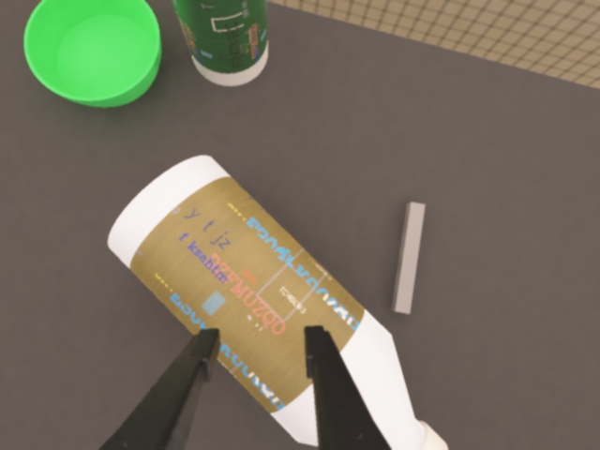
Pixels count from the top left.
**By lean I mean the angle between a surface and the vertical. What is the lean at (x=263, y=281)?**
77 deg

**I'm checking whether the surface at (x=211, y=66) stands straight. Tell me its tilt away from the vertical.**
1 deg

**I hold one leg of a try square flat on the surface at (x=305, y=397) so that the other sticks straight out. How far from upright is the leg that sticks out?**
25 deg

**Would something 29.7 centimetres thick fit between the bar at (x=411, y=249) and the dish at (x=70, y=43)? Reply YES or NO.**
NO

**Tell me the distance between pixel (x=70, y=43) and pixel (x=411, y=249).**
24.4 centimetres

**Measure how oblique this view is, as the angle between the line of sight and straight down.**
9 deg

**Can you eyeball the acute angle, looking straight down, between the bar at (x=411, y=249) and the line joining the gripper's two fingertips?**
78 deg

